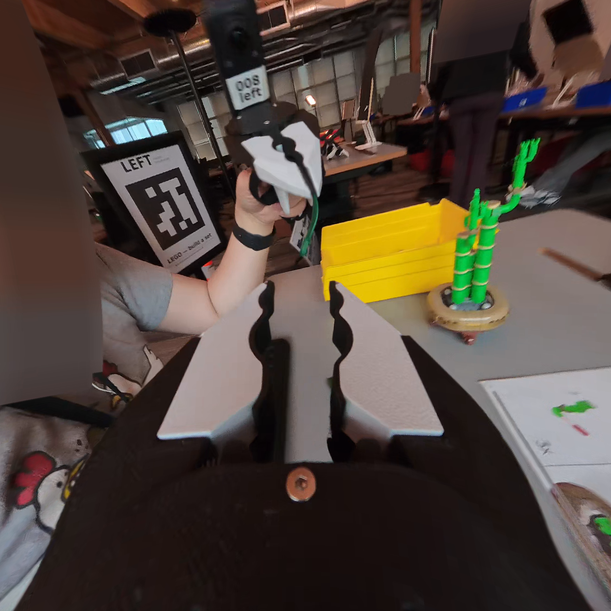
Checking: how far is the grey tabletop @ (545,297) from my camera right now?

Approximately 403 millimetres.

Checking: how far is the green brick bamboo model @ (476,261) from my camera right now?

Approximately 327 millimetres.

Checking: how far is pixel (397,372) from my camera right now?

Approximately 79 millimetres.

Checking: how far is pixel (444,260) from my camera right now?

Approximately 439 millimetres.

Checking: how far is pixel (390,438) from my camera right now?

Approximately 63 millimetres.

Checking: how far is pixel (493,78) from my camera right now?

Approximately 1797 millimetres.

i need the depth for pixel (419,24)

Approximately 4987 millimetres.

